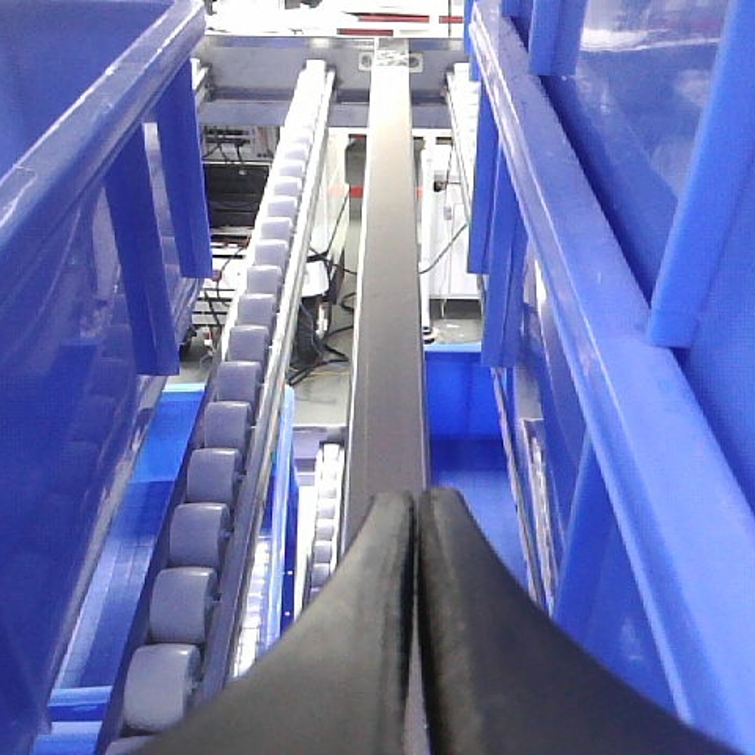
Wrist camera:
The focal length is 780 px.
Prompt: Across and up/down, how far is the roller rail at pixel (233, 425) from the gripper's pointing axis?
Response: Move the gripper 8.9 centimetres to the left and 10.8 centimetres down.

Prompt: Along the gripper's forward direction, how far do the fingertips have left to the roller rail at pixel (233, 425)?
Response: Still 26.0 centimetres.

